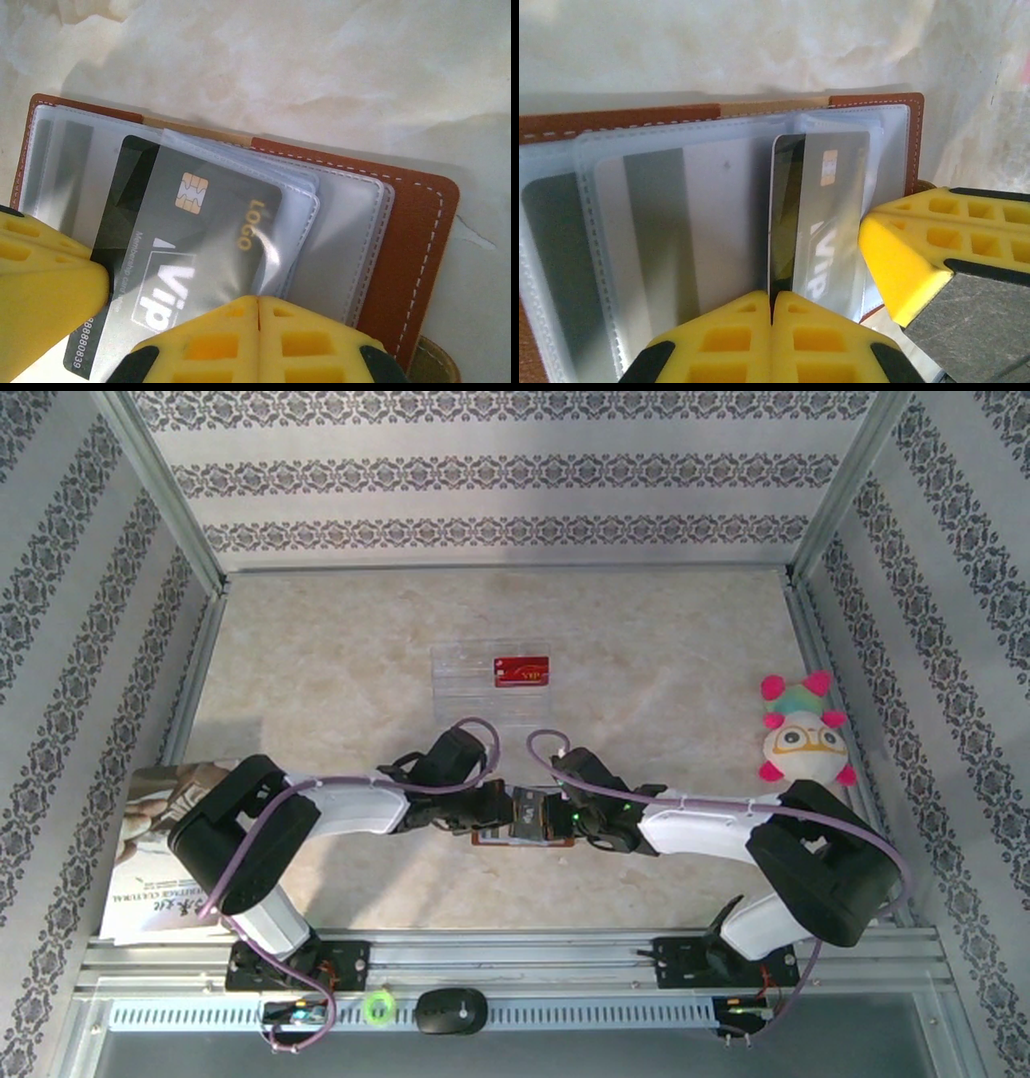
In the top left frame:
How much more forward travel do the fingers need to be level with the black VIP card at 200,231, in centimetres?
Still 1.3 centimetres.
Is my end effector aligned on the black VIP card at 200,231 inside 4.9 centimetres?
yes
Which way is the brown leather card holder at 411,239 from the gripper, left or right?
Going by the photo, right.
